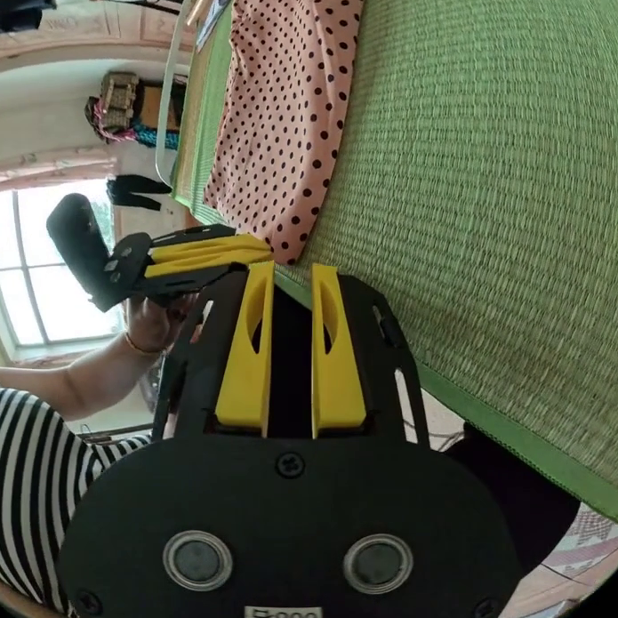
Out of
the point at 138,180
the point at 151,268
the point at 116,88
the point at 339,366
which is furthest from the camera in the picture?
the point at 138,180

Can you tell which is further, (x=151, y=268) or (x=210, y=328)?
(x=151, y=268)

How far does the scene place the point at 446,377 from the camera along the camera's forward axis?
12.4cm

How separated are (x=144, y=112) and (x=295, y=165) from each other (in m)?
2.206

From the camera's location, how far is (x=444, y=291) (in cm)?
12.1

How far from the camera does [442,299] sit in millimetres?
122

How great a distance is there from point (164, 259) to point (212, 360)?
138 mm

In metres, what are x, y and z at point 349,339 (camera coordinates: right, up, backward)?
(0.014, -0.011, -0.087)

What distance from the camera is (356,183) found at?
0.509 feet

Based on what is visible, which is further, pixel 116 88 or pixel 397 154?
pixel 116 88

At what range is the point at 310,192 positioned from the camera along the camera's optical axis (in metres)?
0.174

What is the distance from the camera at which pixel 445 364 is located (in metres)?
0.124

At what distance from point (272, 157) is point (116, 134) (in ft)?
6.926

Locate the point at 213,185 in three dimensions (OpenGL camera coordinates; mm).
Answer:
(-136, 174, -313)

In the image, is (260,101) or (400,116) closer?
(400,116)

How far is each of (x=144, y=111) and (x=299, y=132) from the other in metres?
2.196

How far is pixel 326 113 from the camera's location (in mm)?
147

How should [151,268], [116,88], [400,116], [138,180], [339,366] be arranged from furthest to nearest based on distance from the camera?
[138,180], [116,88], [151,268], [400,116], [339,366]

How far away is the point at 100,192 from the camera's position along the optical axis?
1875mm

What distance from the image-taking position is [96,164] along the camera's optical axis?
5.237 feet

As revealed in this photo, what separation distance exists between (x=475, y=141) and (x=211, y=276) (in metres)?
0.177

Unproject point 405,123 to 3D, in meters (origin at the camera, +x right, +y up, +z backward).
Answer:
(0.060, 0.108, -0.117)

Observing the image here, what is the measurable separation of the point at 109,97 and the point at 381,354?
232.5 centimetres
